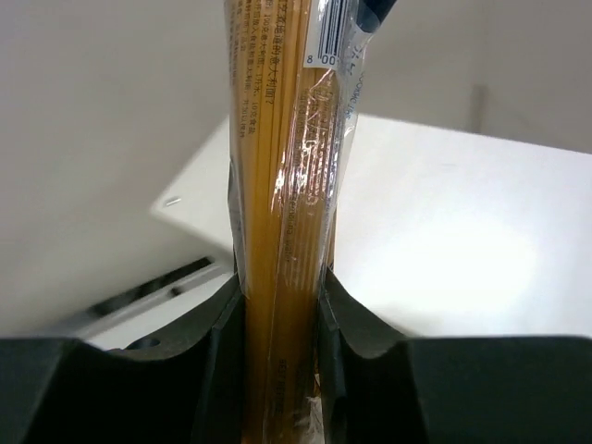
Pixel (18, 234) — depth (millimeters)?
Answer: It's roughly 606 mm from the lens.
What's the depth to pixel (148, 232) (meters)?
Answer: Depth: 0.697 m.
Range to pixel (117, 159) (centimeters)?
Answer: About 56.5 cm.
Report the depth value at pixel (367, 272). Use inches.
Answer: Roughly 11.5 in.
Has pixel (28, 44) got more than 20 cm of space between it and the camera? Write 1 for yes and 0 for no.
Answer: 1
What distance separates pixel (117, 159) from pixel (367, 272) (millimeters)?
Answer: Just about 454 mm.
